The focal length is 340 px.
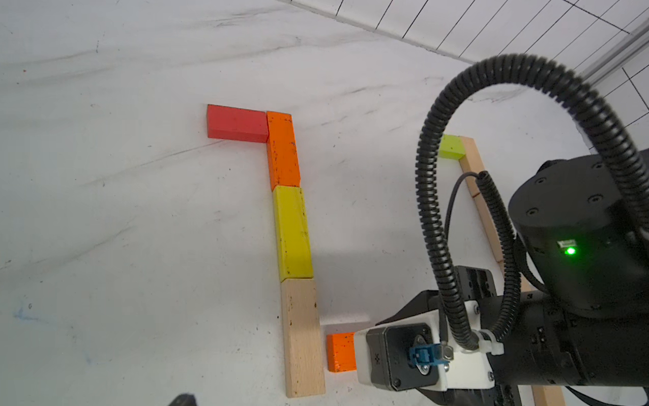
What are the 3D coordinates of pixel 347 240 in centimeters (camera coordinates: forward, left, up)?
(36.3, -2.4, -3.8)

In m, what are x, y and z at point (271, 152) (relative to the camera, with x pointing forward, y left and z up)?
(0.351, 0.054, 0.048)

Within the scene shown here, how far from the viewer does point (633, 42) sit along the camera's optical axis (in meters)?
0.686

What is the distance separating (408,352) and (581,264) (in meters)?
0.094

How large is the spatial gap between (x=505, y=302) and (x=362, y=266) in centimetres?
15.8

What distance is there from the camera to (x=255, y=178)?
347 mm

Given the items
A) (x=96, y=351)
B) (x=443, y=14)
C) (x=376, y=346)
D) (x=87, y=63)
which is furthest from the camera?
(x=443, y=14)

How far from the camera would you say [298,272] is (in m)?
0.306

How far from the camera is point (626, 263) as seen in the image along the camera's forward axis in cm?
15.9

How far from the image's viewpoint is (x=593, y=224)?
15.5 centimetres

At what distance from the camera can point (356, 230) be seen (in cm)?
37.3

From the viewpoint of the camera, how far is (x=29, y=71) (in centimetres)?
29.7

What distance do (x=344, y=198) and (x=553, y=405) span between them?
0.303 m

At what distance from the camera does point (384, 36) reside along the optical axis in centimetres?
55.9

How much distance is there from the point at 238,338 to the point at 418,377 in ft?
0.492

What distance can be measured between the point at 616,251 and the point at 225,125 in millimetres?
309

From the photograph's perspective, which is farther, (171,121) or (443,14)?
(443,14)

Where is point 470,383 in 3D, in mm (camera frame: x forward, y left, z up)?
(210, -90, -104)

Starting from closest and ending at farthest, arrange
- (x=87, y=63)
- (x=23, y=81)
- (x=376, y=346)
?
(x=376, y=346), (x=23, y=81), (x=87, y=63)

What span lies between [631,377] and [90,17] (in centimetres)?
50.6

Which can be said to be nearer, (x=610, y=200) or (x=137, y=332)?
(x=610, y=200)

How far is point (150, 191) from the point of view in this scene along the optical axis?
296 mm
